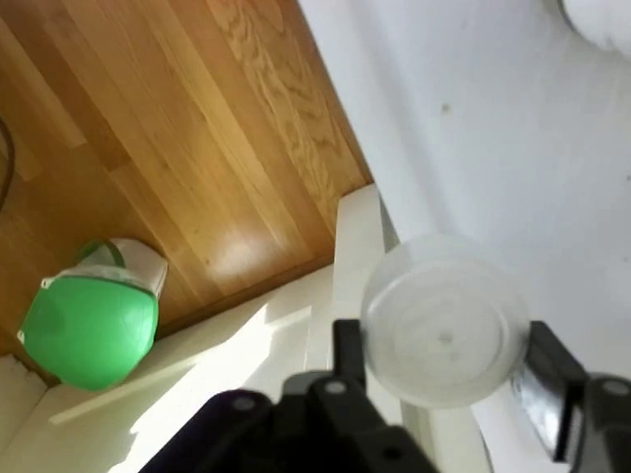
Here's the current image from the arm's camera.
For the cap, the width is forty-three millimetres.
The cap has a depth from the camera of one hundred fifty-six millimetres.
